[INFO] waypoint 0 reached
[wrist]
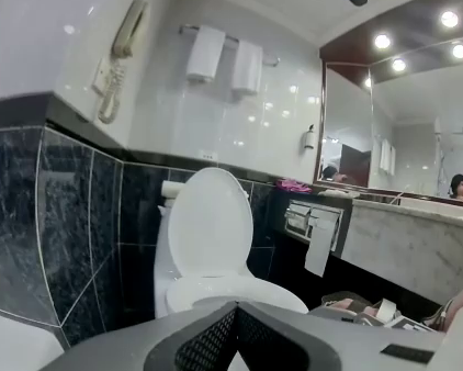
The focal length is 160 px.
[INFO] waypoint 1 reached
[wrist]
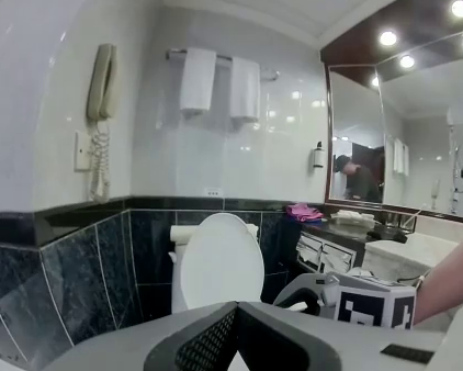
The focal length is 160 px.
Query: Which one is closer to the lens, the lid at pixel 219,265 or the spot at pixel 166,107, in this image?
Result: The lid at pixel 219,265 is in front.
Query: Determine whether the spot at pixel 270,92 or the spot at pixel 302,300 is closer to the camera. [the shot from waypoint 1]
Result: Should be the spot at pixel 302,300.
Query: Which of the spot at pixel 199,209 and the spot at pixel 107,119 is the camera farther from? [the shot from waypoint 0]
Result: The spot at pixel 199,209 is further away.
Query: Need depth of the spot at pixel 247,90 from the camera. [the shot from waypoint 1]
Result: I'd say 79.3 cm.
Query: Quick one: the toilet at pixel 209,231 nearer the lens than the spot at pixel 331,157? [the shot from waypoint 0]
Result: Yes
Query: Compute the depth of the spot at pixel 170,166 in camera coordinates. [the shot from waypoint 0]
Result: The camera is 81.1 cm from the spot at pixel 170,166.
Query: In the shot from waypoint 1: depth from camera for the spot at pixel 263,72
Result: Close to 91.3 cm.
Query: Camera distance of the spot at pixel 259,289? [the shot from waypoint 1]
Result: It's about 62.7 cm away.
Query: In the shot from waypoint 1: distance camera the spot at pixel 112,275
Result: That's 45.7 cm.
